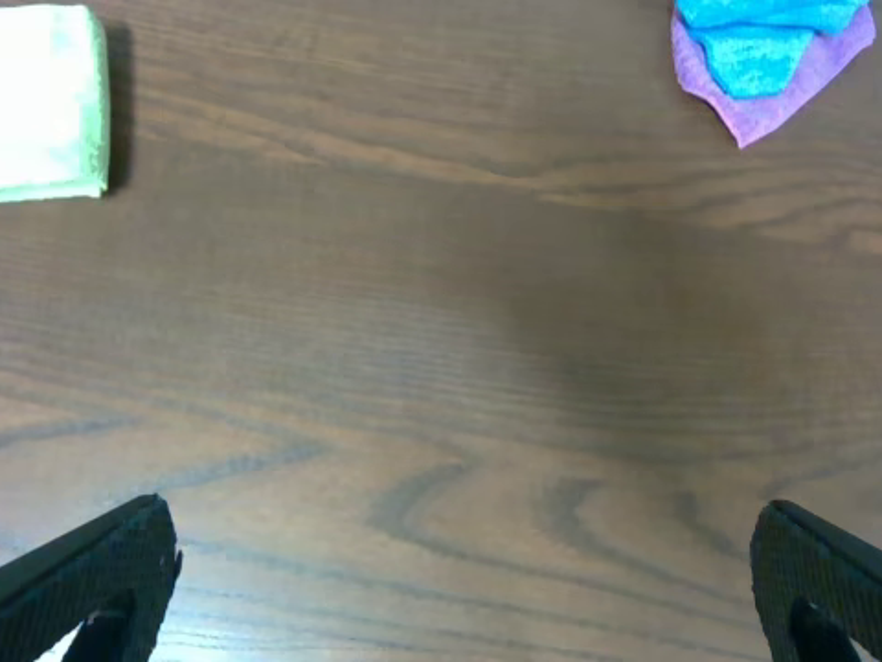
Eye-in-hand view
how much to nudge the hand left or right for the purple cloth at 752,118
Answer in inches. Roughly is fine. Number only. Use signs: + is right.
+8
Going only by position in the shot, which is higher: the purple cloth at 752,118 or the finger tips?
the purple cloth at 752,118
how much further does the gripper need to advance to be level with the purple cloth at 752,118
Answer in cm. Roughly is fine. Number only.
39
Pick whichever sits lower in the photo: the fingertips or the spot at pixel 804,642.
the spot at pixel 804,642
